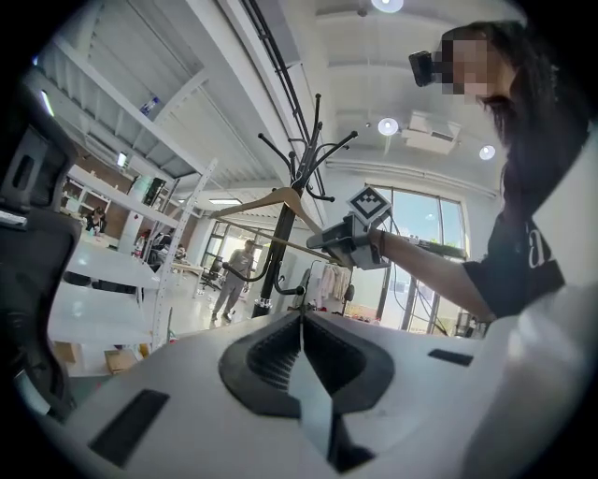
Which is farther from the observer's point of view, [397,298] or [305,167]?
[397,298]

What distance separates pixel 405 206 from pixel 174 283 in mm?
7101

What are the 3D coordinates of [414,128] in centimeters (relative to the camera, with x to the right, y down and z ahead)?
(303.4, -299.2, 256.3)

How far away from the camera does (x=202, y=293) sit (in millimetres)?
3390

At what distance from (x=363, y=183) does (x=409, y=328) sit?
14.544 ft

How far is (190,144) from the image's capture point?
1908 mm

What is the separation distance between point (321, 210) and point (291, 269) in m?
1.77

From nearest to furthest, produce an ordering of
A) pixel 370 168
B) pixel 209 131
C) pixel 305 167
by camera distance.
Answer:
pixel 305 167 < pixel 209 131 < pixel 370 168

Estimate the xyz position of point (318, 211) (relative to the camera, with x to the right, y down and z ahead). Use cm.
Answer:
(42.7, -70.7, 346.2)

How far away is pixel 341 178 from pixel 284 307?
14.177 feet

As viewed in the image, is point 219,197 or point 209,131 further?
point 219,197

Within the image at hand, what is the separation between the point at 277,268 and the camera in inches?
15.38

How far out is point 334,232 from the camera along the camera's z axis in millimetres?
282

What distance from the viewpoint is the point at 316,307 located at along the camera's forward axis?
10.255ft

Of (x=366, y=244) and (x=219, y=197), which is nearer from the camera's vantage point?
(x=366, y=244)

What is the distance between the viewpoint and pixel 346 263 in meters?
0.31

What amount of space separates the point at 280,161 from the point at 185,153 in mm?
1222

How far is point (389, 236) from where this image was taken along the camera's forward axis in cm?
25.5

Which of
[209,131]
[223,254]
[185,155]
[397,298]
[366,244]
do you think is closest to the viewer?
[366,244]

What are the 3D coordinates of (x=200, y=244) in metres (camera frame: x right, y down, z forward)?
(-3.641, 0.161, 4.484)

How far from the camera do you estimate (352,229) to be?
0.26 meters

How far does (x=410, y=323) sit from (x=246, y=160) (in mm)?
5351

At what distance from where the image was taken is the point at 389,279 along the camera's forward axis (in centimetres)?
334.8
